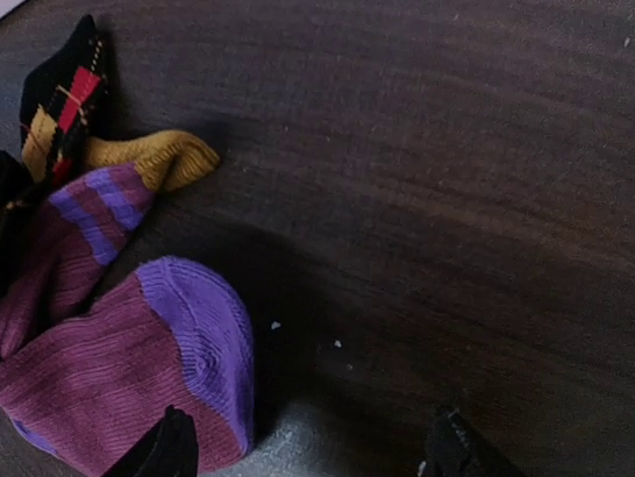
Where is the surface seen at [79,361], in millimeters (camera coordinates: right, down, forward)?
(-93, 49, 131)

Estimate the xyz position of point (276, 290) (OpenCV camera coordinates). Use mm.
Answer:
(-14, 17, 129)

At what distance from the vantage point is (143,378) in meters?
0.129

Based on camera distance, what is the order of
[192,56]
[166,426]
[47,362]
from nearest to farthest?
[166,426] < [47,362] < [192,56]

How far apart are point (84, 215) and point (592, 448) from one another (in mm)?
191

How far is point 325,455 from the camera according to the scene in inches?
4.58

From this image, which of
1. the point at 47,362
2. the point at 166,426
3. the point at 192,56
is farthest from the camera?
the point at 192,56

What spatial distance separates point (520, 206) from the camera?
0.358 feet

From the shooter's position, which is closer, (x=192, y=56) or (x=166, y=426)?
(x=166, y=426)

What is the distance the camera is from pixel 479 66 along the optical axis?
0.386 ft

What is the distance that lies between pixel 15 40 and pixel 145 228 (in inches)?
9.57

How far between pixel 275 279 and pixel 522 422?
9.2 centimetres

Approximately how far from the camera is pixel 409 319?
115 mm

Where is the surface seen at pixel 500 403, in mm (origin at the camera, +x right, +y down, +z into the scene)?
(55, 50, 103)

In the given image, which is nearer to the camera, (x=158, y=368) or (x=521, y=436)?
(x=521, y=436)

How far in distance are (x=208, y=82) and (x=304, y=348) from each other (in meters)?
0.110

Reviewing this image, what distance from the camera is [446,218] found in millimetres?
116

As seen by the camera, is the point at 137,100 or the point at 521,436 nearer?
the point at 521,436

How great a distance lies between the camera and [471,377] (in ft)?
0.351

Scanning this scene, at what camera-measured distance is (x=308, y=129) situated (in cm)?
13.3

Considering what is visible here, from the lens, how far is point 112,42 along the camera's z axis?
0.575 ft

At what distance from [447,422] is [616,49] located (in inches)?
5.37

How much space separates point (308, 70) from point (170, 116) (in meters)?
0.062
